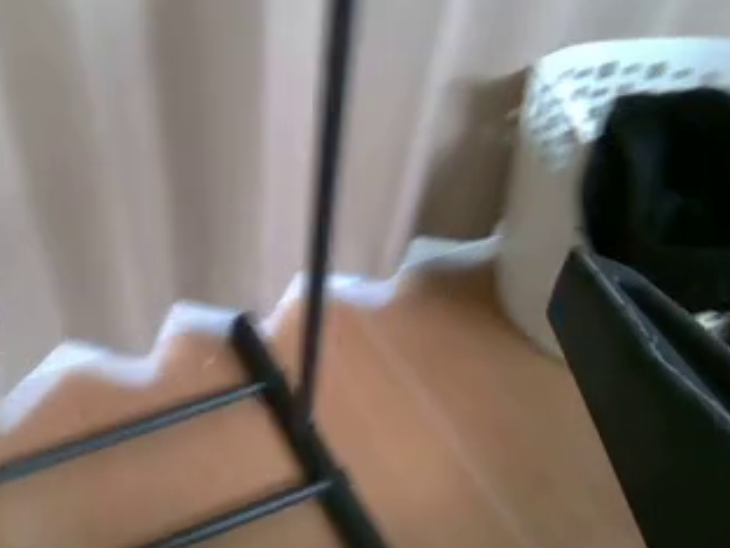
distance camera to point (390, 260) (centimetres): 116
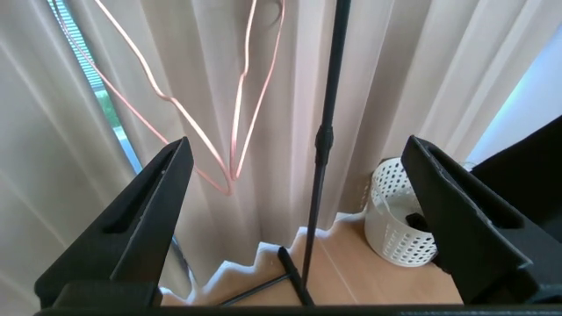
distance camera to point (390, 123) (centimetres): 99
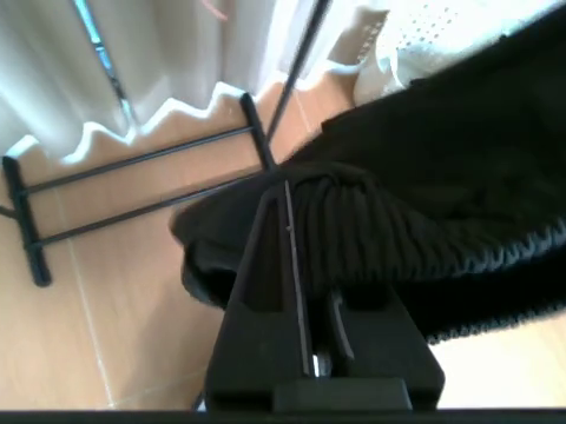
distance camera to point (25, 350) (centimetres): 105
